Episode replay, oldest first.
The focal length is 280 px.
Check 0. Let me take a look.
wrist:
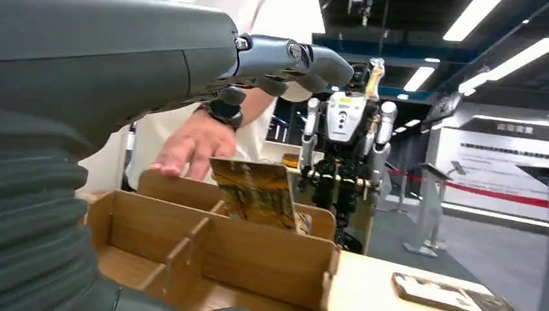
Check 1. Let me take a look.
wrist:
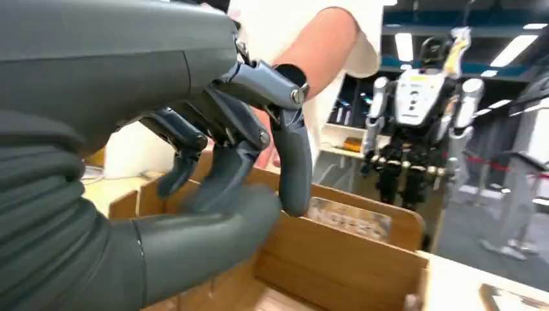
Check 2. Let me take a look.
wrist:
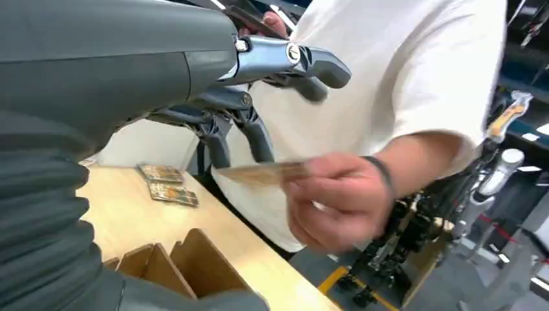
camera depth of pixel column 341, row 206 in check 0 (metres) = 2.03
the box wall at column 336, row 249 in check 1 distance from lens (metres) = 0.19
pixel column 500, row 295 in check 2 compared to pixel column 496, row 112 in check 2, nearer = pixel column 496, row 112 in check 2
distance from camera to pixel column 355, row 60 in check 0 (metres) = 4.07
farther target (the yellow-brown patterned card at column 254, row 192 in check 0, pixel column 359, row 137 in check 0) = pixel column 359, row 137 in check 0
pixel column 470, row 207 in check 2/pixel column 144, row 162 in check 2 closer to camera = pixel column 144, row 162 in check 2
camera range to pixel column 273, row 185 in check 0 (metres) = 0.17
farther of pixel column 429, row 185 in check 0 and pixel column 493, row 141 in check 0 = pixel column 493, row 141 in check 0
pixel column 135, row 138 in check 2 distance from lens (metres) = 0.52
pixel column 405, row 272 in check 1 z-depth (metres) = 0.17
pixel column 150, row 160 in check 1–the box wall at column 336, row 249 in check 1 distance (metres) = 0.53
